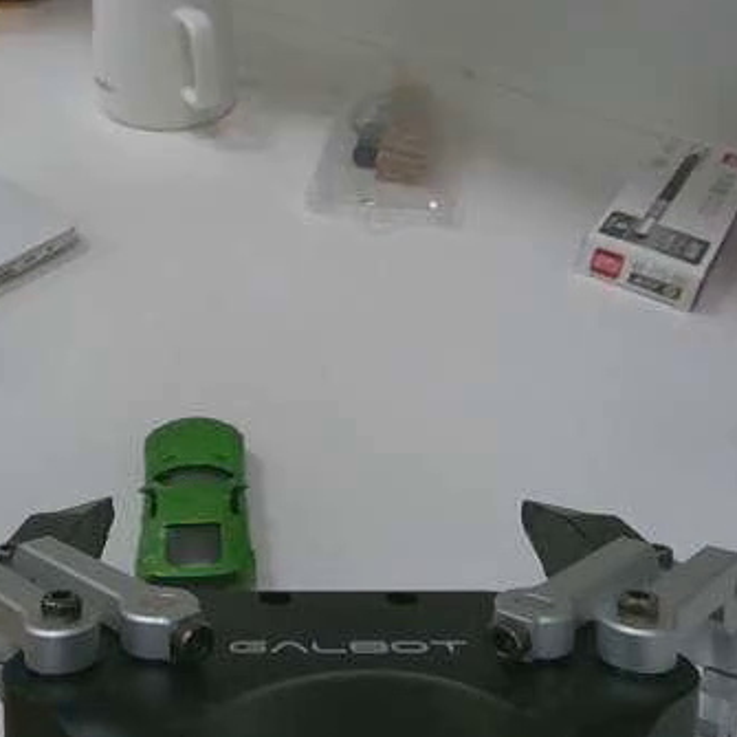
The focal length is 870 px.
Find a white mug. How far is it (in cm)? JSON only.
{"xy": [161, 27], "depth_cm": 50.6}
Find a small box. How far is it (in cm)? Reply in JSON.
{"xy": [654, 245], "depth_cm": 41.8}
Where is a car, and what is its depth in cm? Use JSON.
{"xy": [194, 533], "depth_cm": 27.8}
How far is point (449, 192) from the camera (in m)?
0.49
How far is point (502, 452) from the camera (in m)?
0.34
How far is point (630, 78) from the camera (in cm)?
55.7
